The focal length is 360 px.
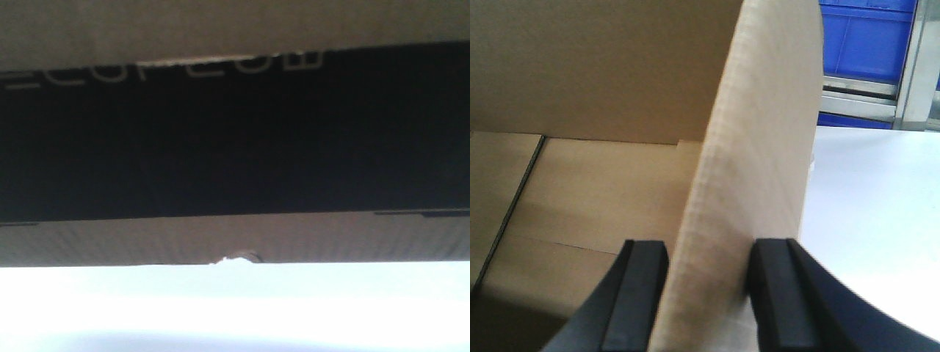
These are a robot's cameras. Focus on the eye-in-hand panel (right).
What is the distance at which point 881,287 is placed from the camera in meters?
0.492

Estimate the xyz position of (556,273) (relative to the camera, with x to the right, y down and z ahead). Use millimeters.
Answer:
(-144, 106, 355)

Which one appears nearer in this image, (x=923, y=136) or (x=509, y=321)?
(x=509, y=321)

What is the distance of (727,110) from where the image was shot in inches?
3.67

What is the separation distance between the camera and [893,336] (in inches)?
2.44

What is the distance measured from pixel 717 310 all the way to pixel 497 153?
0.434 m

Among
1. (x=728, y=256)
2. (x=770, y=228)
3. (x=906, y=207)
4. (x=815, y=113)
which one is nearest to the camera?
(x=728, y=256)

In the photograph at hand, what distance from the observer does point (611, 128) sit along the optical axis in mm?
377

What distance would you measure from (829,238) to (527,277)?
0.403m

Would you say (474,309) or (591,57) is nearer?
(591,57)

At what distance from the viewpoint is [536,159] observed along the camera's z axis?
426mm

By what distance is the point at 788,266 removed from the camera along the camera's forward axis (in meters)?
0.090

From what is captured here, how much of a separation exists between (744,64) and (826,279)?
5.8 centimetres

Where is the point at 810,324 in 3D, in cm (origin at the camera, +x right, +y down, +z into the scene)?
(2.1, 3.2, 7.3)

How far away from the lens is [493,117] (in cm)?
41.0

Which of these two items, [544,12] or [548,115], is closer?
[544,12]

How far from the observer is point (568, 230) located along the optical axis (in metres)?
0.373

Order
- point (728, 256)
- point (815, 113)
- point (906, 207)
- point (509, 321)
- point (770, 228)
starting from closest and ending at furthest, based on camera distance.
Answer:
1. point (728, 256)
2. point (770, 228)
3. point (815, 113)
4. point (509, 321)
5. point (906, 207)

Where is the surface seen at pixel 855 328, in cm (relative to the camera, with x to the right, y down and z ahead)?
(2.7, 2.9, 6.4)

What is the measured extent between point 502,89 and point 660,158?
0.538ft

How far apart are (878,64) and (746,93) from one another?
0.706 m

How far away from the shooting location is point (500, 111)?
393mm

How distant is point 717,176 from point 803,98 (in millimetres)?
106
